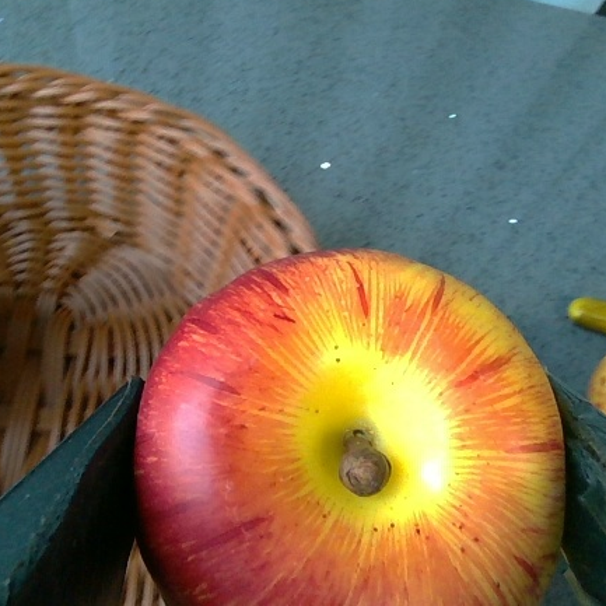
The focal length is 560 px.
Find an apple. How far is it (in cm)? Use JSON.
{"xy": [350, 441], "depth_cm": 7.8}
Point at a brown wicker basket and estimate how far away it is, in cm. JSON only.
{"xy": [83, 207], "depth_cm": 25.0}
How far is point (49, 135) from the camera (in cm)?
23.1
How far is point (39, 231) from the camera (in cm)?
25.0
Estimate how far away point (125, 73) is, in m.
0.340
